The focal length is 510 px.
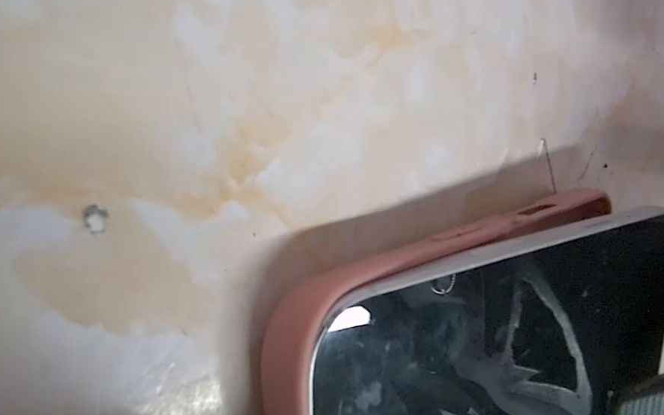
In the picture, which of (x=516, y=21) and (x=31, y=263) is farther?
(x=516, y=21)

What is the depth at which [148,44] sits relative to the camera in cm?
7.3

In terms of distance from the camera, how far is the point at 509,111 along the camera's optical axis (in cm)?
15.2

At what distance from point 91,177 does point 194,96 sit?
0.020 meters

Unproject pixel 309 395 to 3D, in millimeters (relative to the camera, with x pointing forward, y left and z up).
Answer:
(84, 4, -30)

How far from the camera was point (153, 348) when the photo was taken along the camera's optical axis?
0.075 meters

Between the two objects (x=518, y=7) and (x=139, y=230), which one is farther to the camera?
(x=518, y=7)

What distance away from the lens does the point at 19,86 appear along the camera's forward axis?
61 millimetres

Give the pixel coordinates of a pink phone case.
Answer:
(290, 373)

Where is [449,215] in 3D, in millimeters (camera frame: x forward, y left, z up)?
(133, -30, -3)

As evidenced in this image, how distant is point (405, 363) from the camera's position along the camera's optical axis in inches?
3.90

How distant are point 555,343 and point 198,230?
10.0 cm

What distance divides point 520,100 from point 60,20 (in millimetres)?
129

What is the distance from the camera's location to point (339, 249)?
104 millimetres

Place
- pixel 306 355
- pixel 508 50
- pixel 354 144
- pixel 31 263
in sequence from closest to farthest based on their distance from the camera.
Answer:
1. pixel 31 263
2. pixel 306 355
3. pixel 354 144
4. pixel 508 50

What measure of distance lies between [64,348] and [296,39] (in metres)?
0.061

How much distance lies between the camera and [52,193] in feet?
0.210

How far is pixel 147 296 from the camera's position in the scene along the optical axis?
7.4cm
